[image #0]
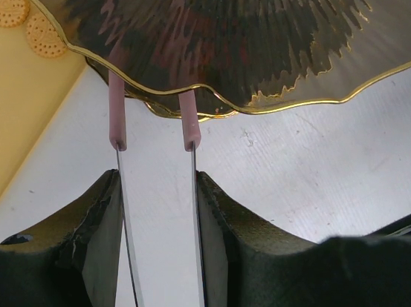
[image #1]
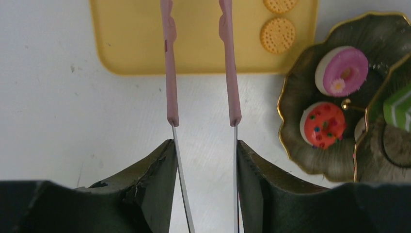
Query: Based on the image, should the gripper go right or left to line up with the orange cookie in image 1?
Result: Right.
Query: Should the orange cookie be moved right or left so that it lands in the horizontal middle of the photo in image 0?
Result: Right.
